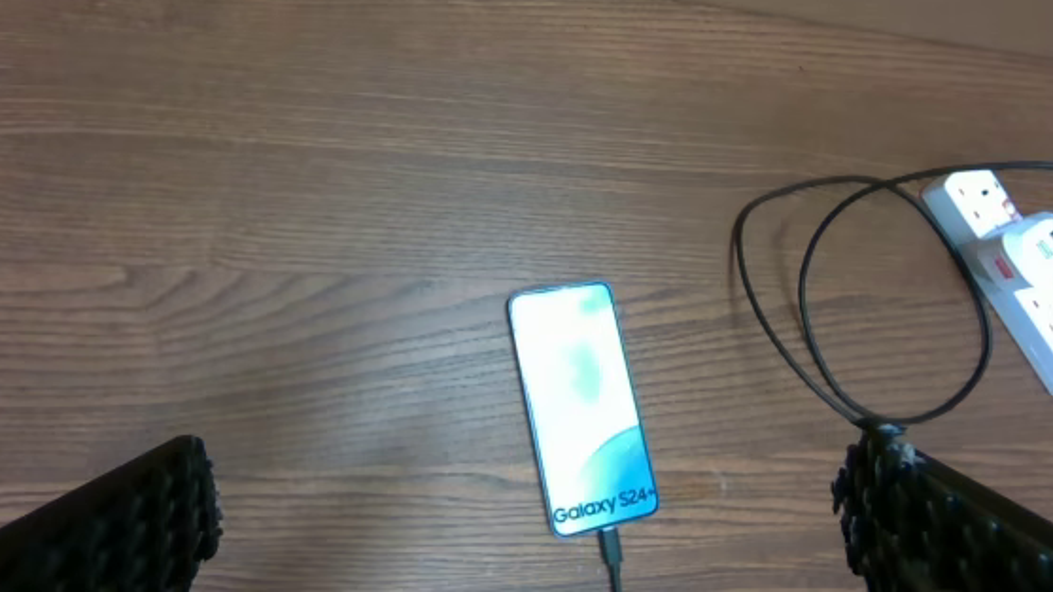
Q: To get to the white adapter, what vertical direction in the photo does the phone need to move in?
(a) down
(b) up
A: (b) up
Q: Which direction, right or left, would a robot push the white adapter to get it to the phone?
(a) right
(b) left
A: (b) left
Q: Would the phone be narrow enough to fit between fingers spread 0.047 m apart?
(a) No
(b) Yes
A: (a) No
